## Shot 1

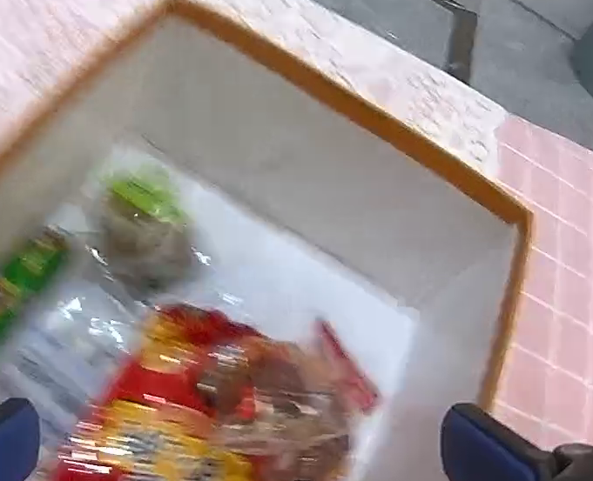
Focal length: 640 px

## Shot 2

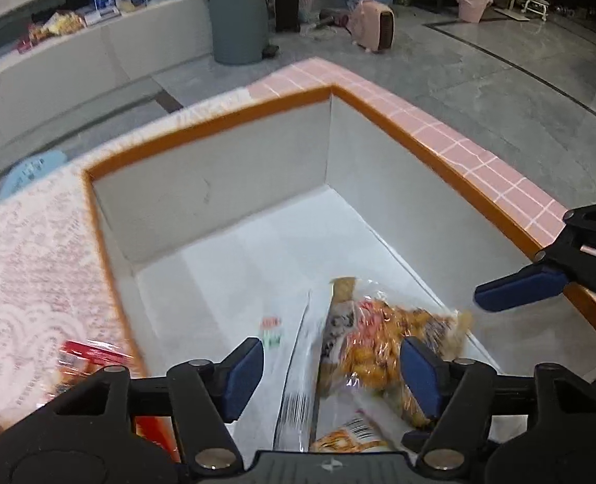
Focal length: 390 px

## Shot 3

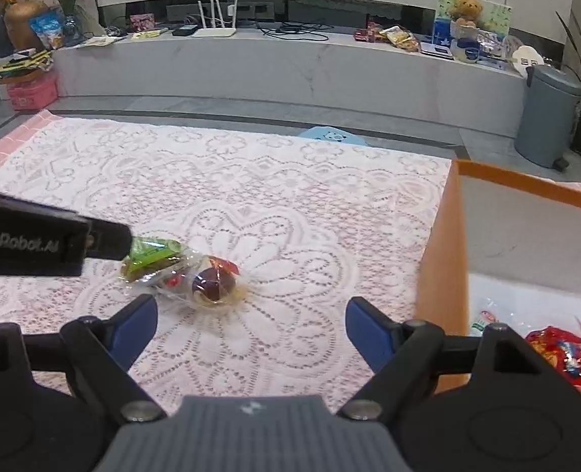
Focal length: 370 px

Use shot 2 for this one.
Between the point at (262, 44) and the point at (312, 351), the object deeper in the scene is the point at (262, 44).
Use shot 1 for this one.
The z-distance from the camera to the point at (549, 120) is 135 centimetres.
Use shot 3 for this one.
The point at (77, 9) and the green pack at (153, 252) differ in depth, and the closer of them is the green pack at (153, 252).
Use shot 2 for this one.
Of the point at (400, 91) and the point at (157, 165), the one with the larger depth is the point at (400, 91).
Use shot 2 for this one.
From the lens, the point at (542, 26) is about 231 centimetres away.
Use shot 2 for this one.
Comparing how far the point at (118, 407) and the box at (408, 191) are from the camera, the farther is the box at (408, 191).
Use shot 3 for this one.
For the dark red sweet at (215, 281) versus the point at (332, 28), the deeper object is the point at (332, 28).
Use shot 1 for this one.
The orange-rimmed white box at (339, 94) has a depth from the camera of 31 centimetres.
